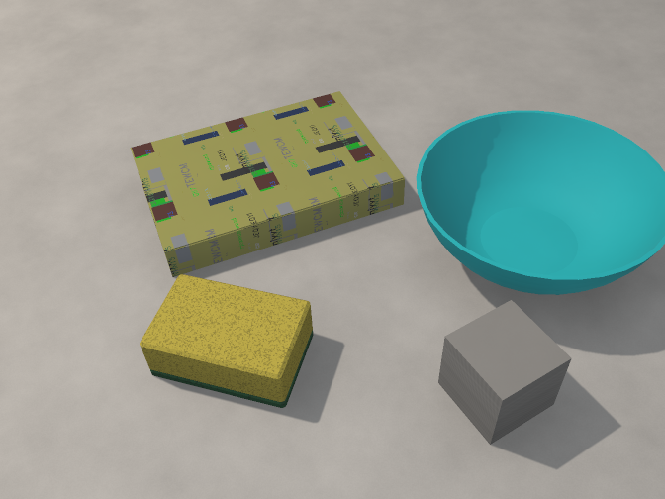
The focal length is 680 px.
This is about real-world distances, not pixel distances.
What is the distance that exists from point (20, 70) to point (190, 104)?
0.646ft

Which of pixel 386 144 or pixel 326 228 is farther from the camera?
pixel 386 144

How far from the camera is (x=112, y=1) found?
78.7cm

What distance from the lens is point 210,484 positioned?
386 mm

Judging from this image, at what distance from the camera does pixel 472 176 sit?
52.5 cm

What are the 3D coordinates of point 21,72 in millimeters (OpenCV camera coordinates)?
(-316, -179, 690)

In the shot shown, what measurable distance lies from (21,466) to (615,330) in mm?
378

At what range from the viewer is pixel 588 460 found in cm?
38.9

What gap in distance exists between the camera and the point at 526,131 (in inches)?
20.67

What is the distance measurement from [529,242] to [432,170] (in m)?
0.09

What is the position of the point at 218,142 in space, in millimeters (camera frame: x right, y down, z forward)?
(-93, -88, 556)

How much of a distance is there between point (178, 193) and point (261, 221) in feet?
0.24

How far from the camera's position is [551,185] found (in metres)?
0.53

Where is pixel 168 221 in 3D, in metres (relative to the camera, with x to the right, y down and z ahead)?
(-0.119, -0.021, 0.495)

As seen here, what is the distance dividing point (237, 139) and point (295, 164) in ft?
0.20

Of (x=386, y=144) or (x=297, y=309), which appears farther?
(x=386, y=144)

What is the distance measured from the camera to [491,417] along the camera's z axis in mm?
382

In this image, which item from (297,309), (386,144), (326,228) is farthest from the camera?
(386,144)

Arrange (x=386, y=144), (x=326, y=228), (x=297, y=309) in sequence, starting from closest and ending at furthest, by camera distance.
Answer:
(x=297, y=309) → (x=326, y=228) → (x=386, y=144)

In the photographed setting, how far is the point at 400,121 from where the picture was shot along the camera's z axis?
61.1 cm

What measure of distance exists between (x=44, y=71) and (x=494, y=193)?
46.7 centimetres

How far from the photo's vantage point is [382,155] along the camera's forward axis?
1.761ft
